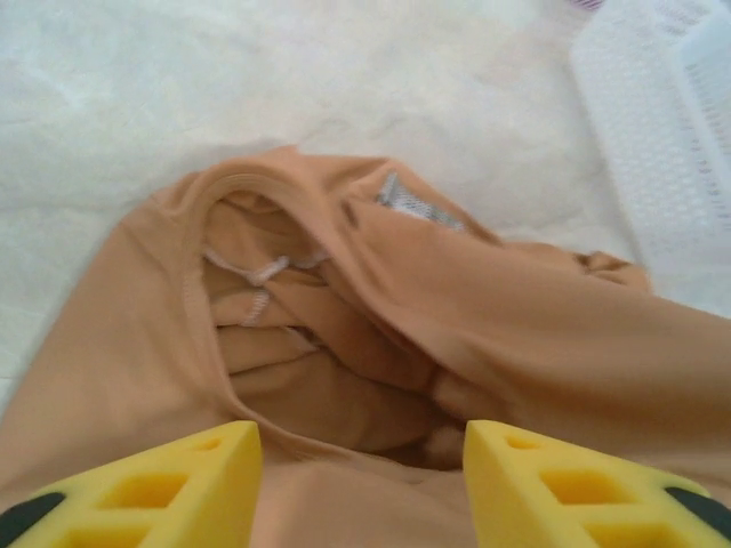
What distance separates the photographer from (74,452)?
191 mm

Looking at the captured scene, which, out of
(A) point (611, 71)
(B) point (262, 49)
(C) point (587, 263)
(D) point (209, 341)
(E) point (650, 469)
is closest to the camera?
(E) point (650, 469)

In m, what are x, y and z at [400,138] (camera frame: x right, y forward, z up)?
(0.032, 0.348, 0.106)

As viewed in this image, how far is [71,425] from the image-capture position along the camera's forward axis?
0.637ft

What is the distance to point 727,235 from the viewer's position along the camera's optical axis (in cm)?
37.4

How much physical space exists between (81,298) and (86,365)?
0.105 feet

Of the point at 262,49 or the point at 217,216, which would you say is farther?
the point at 262,49

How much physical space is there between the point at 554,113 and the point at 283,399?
0.416 m

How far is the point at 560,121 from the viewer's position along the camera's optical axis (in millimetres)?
473

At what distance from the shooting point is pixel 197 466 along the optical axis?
0.071m

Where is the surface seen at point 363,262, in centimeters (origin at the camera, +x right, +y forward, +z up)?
(0.3, 23.9, 0.7)

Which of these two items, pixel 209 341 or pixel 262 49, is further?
pixel 262 49

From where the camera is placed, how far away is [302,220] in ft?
0.785

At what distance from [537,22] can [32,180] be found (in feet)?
1.755

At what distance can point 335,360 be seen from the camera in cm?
25.5

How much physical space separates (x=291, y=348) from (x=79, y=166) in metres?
0.144

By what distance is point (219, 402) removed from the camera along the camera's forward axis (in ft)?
0.700

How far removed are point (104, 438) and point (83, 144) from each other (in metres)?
0.149

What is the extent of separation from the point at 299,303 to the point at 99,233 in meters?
0.106

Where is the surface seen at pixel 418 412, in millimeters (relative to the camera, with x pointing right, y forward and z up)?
(36, 267, -82)

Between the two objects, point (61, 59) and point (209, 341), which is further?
point (61, 59)

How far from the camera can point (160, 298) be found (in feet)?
0.727

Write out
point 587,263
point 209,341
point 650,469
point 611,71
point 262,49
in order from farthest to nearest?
point 611,71
point 587,263
point 262,49
point 209,341
point 650,469
